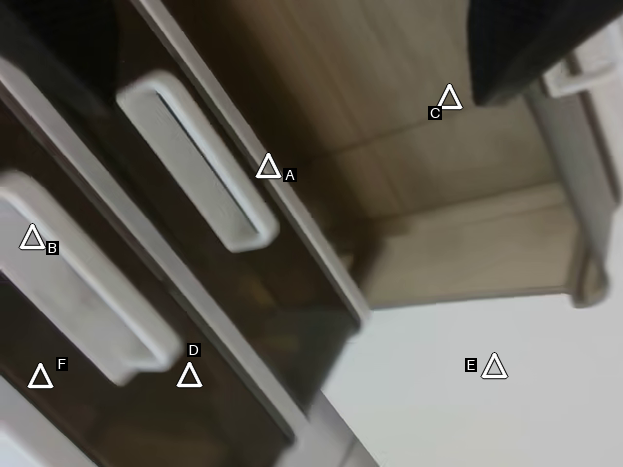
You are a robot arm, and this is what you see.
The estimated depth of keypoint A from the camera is 37.3 cm.
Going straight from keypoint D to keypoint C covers 23.4 cm.
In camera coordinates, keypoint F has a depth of 27.7 cm.
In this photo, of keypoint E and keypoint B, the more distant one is keypoint E.
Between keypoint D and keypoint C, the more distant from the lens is keypoint C.
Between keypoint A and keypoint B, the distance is 14.6 cm.
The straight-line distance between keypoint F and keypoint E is 36.1 cm.
